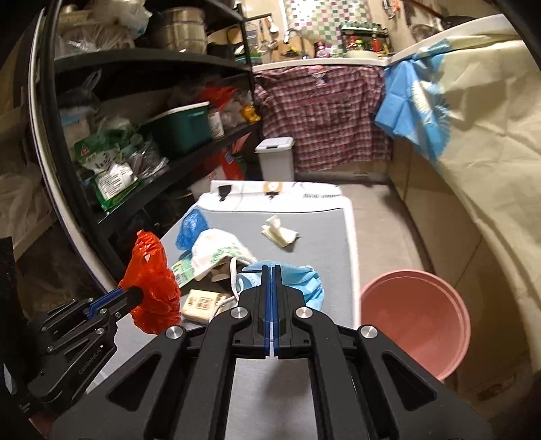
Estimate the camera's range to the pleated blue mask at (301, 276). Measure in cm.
14.2 centimeters

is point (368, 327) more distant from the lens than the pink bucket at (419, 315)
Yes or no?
no

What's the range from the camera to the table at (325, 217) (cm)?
48.7 centimeters

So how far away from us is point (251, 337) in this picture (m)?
0.070 meters

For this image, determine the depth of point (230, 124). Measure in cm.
99.1 centimeters

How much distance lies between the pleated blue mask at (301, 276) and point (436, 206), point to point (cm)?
68.8 centimeters

